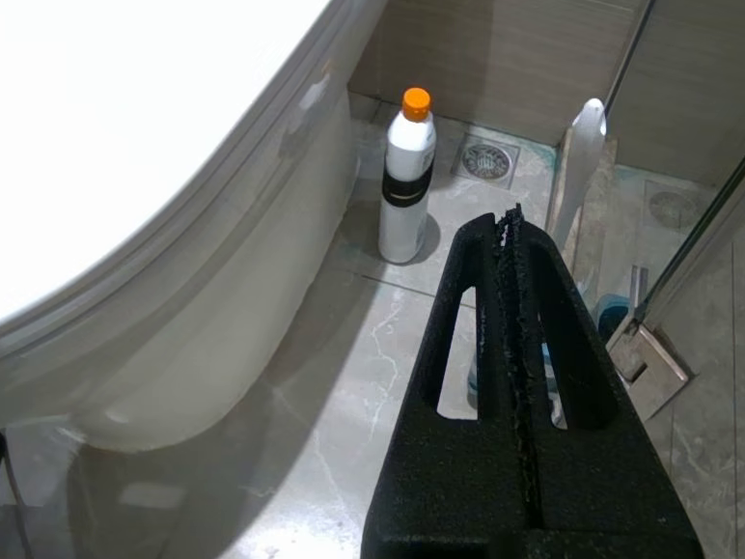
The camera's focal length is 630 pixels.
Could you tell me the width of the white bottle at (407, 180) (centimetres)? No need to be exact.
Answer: 6 centimetres wide.
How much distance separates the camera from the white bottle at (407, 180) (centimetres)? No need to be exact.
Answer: 75 centimetres from the camera.
